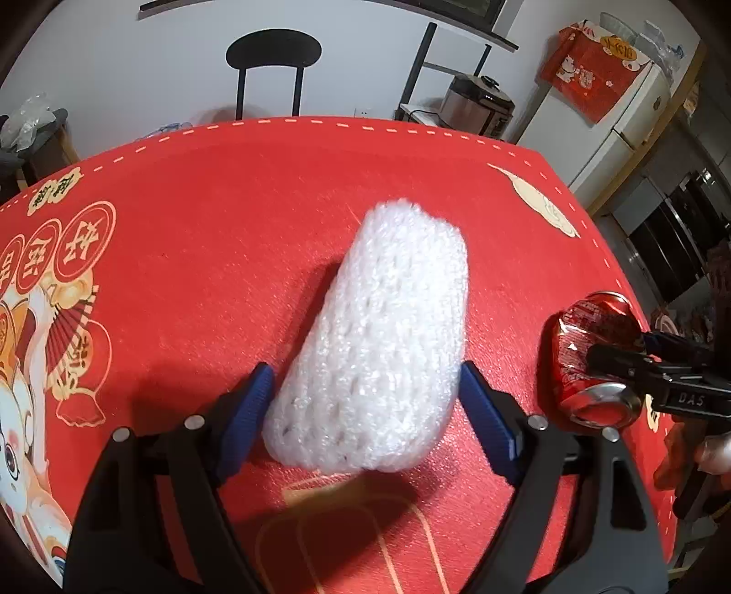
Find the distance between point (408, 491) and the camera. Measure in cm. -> About 11 cm from the camera.
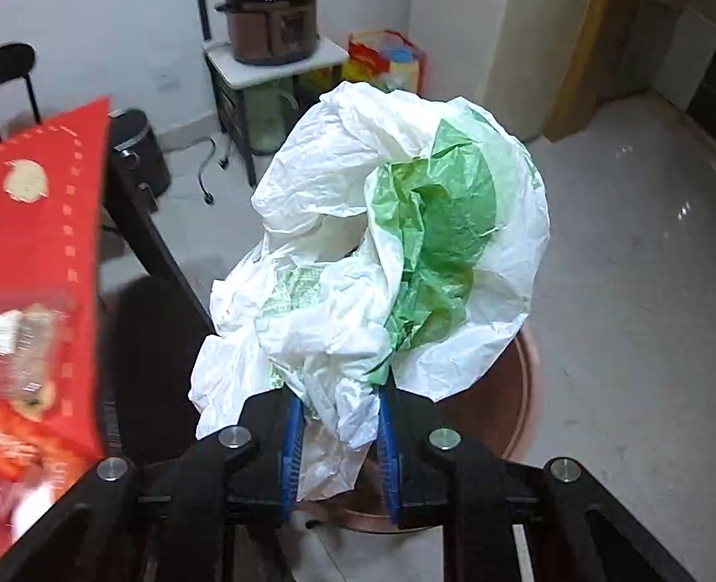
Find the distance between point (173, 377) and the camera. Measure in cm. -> About 28 cm from the camera.
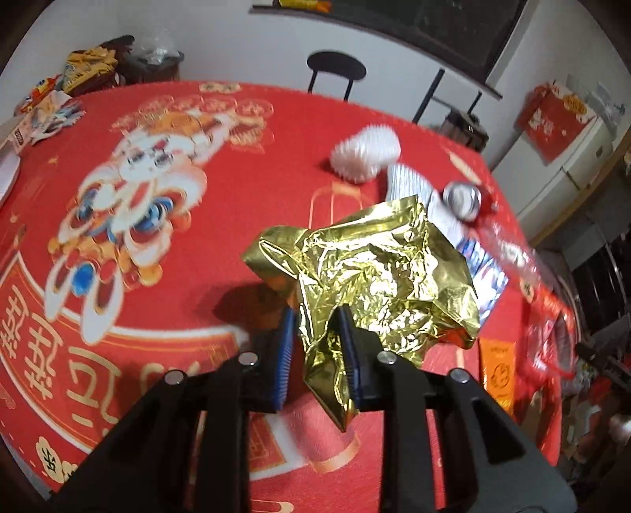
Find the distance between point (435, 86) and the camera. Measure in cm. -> About 105 cm from the camera.
